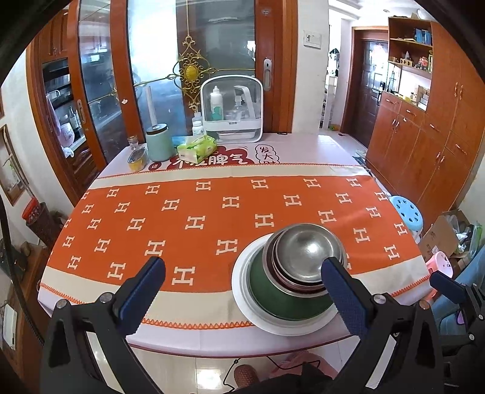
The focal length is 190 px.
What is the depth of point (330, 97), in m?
2.542
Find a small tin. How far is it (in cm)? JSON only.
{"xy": [136, 159], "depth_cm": 62.5}
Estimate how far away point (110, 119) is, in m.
0.788
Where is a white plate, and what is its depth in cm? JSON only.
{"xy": [242, 300], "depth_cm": 29.6}
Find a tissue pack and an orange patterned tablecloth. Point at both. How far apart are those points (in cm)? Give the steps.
Tissue pack: at (197, 148), depth ≈ 63.0 cm
Orange patterned tablecloth: at (212, 212), depth ≈ 47.6 cm
Gap in the image plane ≈ 23.4 cm
Depth gap = 63.0 - 47.6 = 15.4 cm
Straight-line distance = √(gap in the image plane² + depth gap²) = √(23.4² + 15.4²) = 28.0 cm
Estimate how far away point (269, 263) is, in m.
0.292
